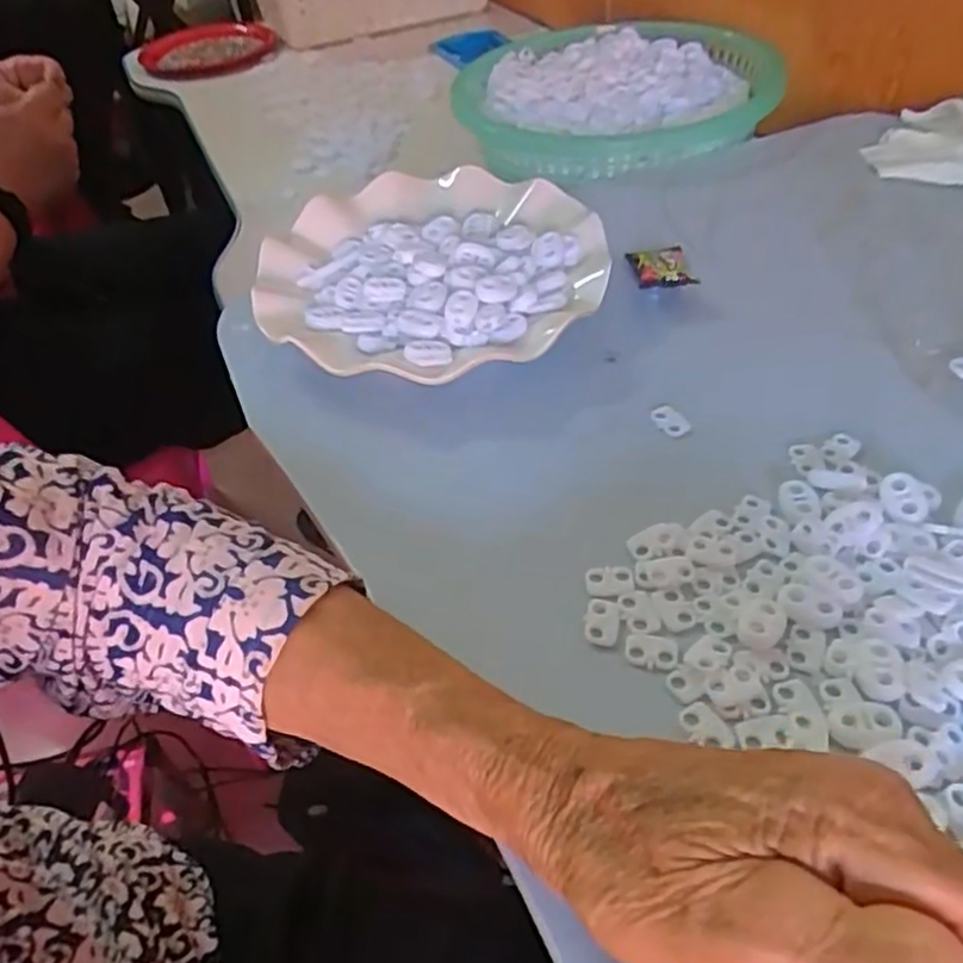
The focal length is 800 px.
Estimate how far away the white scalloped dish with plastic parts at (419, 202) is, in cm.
42.6
